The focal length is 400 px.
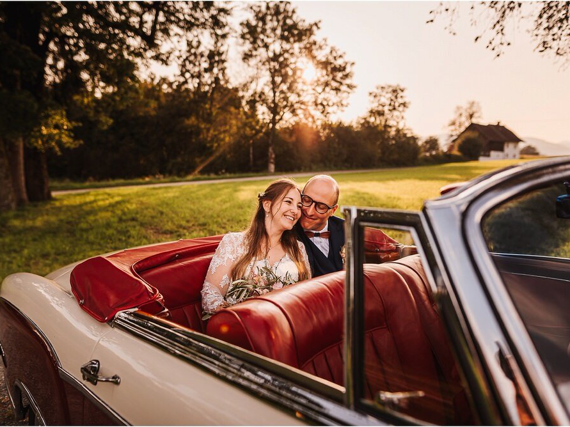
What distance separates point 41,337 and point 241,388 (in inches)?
47.7

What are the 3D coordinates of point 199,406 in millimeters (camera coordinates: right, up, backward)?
(-270, -612, -1255)

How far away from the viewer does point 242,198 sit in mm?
12742

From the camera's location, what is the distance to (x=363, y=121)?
31.9 metres

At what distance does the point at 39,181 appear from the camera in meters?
13.2

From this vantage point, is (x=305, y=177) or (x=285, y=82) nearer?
(x=305, y=177)

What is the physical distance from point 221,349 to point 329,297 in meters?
0.50

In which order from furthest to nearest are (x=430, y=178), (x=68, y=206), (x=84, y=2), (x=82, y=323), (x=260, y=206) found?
(x=68, y=206) → (x=84, y=2) → (x=430, y=178) → (x=260, y=206) → (x=82, y=323)

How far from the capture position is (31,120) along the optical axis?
9.39 metres

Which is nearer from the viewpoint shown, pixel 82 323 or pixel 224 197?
pixel 82 323

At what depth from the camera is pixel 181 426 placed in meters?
1.30

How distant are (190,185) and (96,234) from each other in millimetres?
8364

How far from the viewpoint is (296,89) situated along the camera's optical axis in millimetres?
28035

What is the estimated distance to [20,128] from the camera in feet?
30.4

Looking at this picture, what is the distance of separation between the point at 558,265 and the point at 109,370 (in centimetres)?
221

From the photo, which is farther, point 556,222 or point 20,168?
point 20,168

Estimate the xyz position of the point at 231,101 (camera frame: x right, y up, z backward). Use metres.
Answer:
(-3.46, 7.22, -25.45)

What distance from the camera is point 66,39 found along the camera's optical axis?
36.1 ft

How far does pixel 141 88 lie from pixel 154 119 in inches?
626

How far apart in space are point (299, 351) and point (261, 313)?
0.20 m

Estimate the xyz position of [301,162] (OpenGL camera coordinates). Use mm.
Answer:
(1259, 3932, -30326)

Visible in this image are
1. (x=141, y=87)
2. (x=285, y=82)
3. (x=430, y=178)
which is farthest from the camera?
(x=285, y=82)

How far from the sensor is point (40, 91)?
36.4ft
